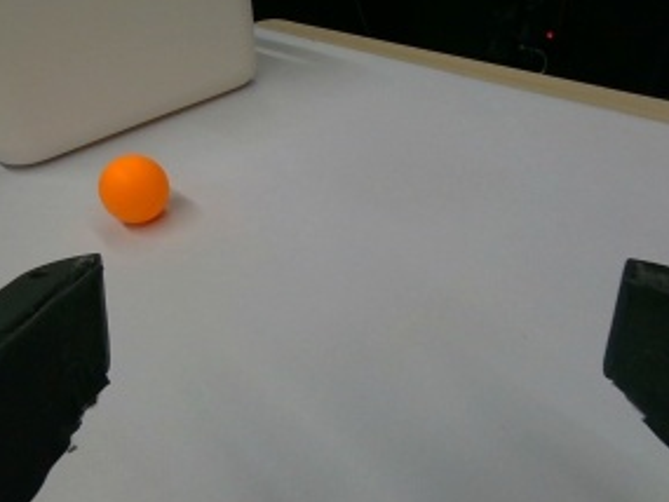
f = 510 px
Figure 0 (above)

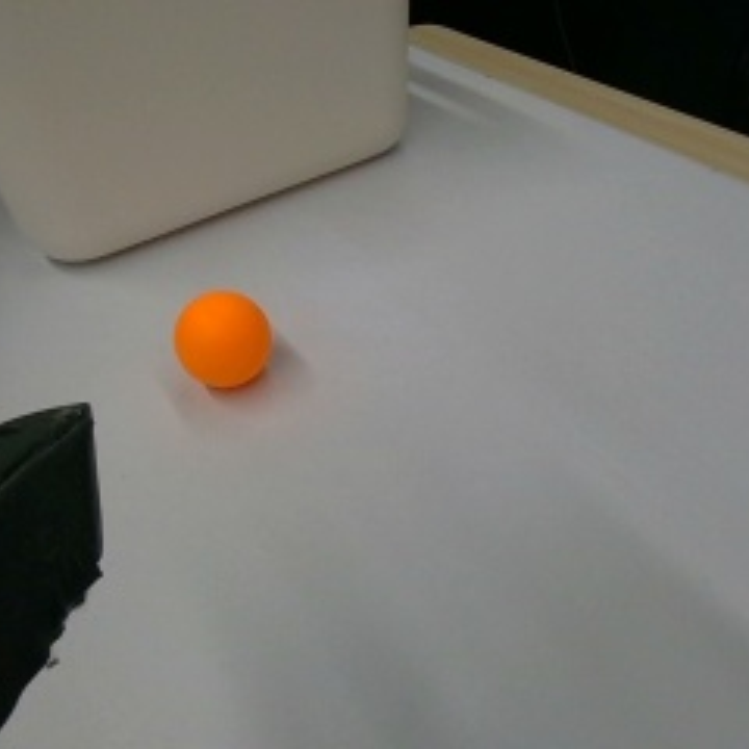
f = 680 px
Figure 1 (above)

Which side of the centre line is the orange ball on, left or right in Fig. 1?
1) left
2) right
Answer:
1)
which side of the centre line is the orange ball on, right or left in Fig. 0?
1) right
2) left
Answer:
2)
